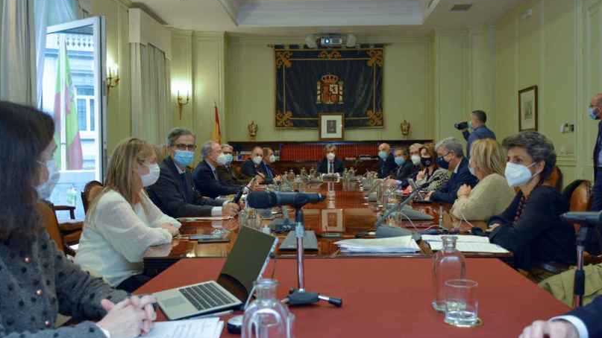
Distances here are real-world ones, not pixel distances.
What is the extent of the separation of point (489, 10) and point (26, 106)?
819 cm

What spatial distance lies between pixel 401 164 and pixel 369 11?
298 cm

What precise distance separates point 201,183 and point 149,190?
2069mm

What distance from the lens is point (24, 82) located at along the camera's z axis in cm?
511

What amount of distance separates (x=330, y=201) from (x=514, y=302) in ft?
9.36

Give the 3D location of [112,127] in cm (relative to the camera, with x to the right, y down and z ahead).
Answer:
(-249, -55, 744)

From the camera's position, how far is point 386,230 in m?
2.40

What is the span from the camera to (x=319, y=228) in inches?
109

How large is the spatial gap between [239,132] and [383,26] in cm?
356

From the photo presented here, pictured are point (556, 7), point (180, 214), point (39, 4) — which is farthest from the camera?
point (556, 7)

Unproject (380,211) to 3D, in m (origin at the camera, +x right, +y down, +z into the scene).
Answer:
(0.49, 0.26, 3.39)

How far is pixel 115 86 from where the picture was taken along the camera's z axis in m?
7.38

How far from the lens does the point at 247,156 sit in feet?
32.3

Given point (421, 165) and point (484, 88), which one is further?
point (484, 88)

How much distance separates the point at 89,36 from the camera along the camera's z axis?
5981 millimetres

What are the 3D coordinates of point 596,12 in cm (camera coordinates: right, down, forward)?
(310, -165, 565)

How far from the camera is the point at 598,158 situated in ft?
16.8

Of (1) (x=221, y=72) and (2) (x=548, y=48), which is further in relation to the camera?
(1) (x=221, y=72)

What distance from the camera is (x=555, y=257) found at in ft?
8.27

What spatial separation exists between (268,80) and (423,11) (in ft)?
11.3

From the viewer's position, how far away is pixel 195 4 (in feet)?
26.8

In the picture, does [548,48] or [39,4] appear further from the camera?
[548,48]

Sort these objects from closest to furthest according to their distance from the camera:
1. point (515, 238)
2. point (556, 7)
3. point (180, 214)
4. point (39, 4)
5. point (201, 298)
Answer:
point (201, 298) < point (515, 238) < point (180, 214) < point (39, 4) < point (556, 7)
